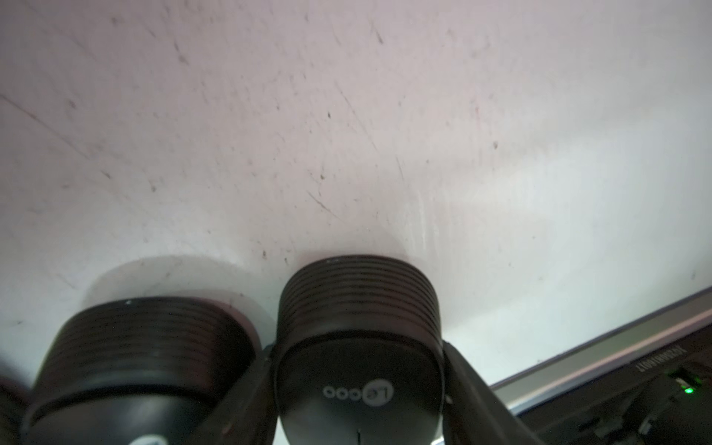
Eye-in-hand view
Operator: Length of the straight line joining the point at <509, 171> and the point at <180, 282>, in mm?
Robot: About 133 mm
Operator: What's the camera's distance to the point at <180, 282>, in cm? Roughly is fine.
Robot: About 9 cm
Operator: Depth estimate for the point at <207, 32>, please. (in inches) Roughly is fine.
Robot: About 3 in
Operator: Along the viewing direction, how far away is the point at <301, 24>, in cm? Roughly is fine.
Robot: About 8 cm
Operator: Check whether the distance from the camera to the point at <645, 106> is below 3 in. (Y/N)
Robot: N
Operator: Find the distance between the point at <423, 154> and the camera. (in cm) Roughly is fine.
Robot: About 9 cm
